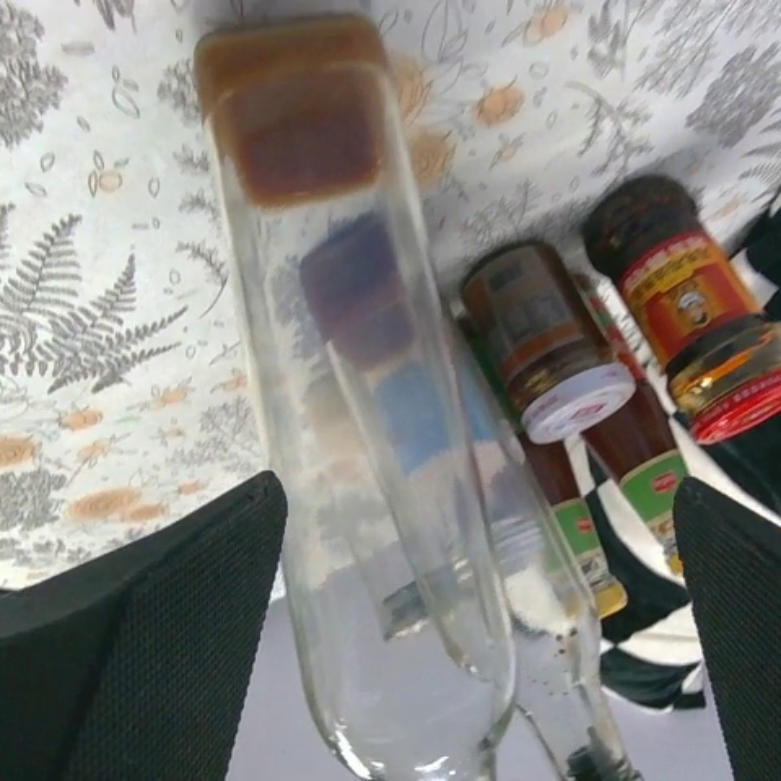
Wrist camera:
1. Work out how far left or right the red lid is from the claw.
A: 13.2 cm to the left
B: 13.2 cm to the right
B
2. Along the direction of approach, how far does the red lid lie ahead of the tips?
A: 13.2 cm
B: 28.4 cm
A
